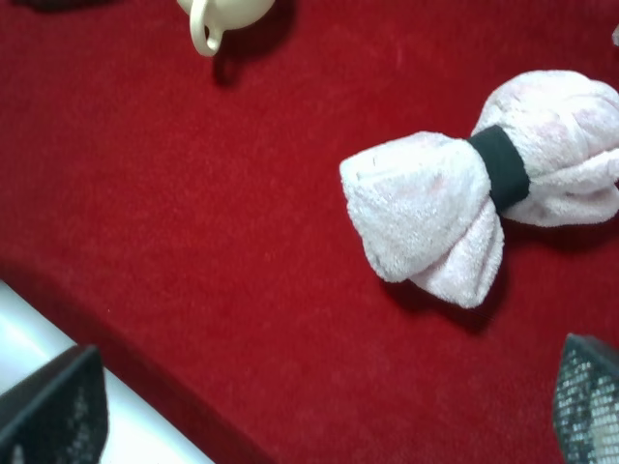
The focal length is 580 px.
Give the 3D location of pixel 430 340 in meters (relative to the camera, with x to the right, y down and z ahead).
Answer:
(0.086, 0.073, 0.410)

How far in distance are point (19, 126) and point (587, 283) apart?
449 millimetres

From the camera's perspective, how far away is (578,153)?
0.36m

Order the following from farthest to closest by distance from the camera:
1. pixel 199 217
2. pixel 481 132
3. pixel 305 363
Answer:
pixel 199 217
pixel 305 363
pixel 481 132

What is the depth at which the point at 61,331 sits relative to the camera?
1.421 ft

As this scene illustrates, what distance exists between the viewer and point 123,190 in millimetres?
455

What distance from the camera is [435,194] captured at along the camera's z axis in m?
0.35

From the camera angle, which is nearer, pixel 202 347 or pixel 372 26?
pixel 202 347

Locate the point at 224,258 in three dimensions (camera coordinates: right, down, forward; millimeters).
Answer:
(-62, 17, 436)

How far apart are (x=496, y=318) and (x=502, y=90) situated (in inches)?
6.13

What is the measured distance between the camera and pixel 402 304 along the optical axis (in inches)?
16.43

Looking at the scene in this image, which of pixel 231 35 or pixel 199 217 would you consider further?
pixel 231 35

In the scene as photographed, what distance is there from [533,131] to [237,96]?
8.95 inches

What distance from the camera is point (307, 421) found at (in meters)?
0.40

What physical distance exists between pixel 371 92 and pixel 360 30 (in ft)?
0.18

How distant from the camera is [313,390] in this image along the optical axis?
40.8 centimetres

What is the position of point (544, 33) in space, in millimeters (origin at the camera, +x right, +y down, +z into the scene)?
(183, -157, 456)

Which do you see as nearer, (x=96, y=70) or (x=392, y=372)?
(x=392, y=372)

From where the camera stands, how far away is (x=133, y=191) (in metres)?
0.45

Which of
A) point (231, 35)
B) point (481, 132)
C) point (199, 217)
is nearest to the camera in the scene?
point (481, 132)

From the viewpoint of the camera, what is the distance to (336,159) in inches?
17.60

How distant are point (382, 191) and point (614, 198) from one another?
6.53 inches

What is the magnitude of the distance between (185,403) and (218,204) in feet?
0.48
